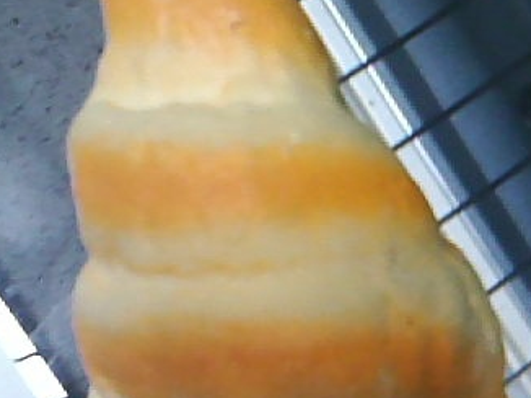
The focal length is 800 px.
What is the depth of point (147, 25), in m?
0.115
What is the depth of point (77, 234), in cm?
26.8
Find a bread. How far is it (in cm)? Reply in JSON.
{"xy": [280, 313], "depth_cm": 10.3}
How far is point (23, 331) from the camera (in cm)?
25.9
